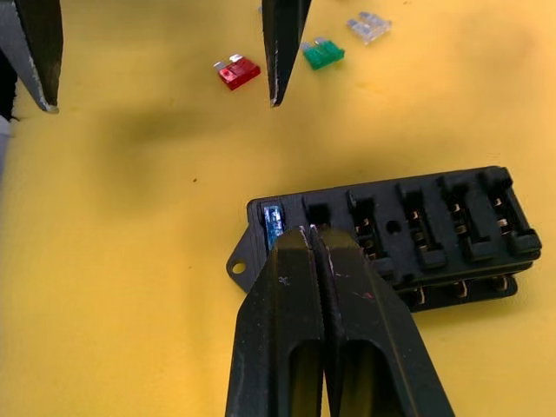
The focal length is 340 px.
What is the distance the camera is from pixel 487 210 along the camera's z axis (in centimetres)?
11.1

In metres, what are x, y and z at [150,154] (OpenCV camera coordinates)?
(-0.058, -0.024, 0.151)

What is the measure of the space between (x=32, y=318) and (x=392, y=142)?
16.8 cm

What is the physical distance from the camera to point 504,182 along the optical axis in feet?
0.37

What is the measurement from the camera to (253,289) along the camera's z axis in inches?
2.77

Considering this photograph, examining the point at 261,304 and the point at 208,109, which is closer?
the point at 261,304

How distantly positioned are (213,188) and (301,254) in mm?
80

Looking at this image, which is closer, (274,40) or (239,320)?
(239,320)

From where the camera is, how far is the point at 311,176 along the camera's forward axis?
0.15 meters

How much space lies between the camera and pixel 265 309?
0.212 ft

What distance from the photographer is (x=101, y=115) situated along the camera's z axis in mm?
159

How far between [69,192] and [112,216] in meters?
0.02

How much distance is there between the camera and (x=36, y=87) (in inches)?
3.96

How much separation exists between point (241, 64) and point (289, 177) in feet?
0.22

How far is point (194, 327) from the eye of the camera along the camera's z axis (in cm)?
12.4

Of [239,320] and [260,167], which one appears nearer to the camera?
[239,320]

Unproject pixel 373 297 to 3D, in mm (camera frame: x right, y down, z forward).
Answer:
(18, 18, 65)

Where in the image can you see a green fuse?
(321,54)
